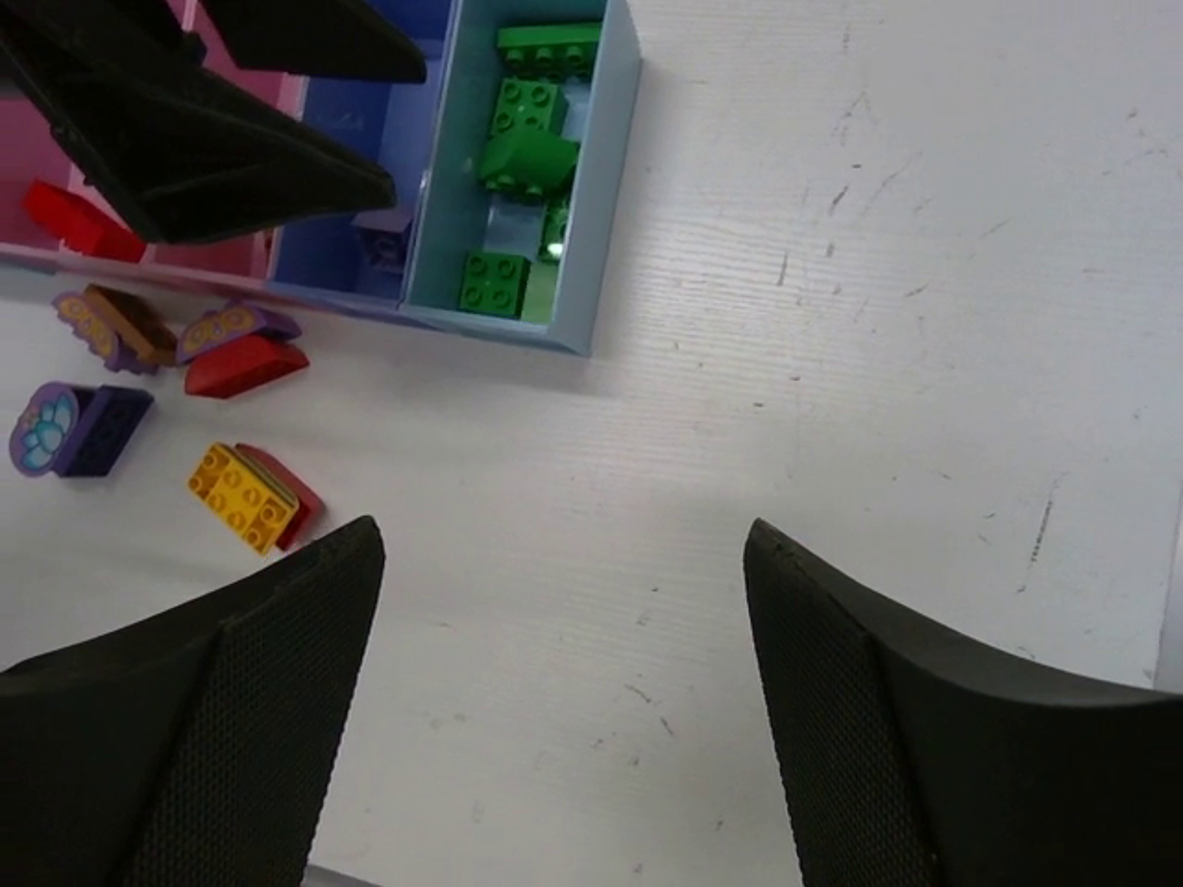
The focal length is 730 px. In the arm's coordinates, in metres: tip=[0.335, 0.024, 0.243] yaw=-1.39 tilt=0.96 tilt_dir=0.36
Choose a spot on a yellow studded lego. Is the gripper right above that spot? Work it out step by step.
Yellow studded lego: at (256, 509)
Spot straight below the gripper: (689, 508)
Gap right in the image: about -0.231 m
Gap up in the image: about -0.003 m
Image right, in the arm's axes = (cos(yaw), sin(yaw)) = (cos(-1.39), sin(-1.39)) = (0.180, -0.984)
Image up, in the arm's axes = (-sin(yaw), cos(yaw)) = (0.984, 0.180)
Move = gap right * image right + gap up * image up = -0.231 * (0.180, -0.984) + (-0.003) * (0.984, 0.180) = (-0.045, 0.227) m
Goal = tip + move = (0.335, 0.024) + (-0.045, 0.227) = (0.290, 0.251) m
Distance to move = sqrt((-0.045)^2 + 0.227^2) = 0.231 m
Lined up (within 0.02 m)? 0.231 >= 0.02, so no
